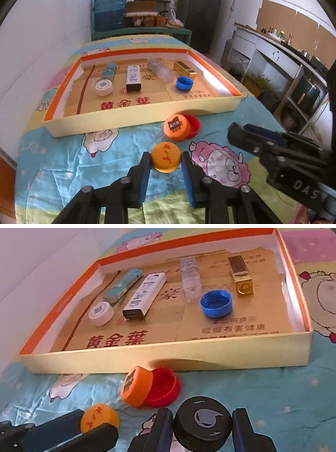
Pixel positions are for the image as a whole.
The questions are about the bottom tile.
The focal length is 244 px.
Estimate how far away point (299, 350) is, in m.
0.16
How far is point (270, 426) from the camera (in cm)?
14.4
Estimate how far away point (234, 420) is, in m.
0.11
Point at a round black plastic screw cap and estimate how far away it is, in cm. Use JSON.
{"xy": [203, 428], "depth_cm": 11.6}
